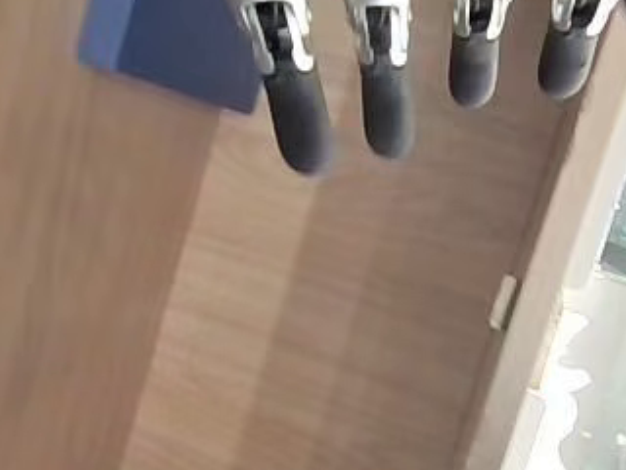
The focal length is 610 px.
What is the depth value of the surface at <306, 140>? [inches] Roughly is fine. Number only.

7

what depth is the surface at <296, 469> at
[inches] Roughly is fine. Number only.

21

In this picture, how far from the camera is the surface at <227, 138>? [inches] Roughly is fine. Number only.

21

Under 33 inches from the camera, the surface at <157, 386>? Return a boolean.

true

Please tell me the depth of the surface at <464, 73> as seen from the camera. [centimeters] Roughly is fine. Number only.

19

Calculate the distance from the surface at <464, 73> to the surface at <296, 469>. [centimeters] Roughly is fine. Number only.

42

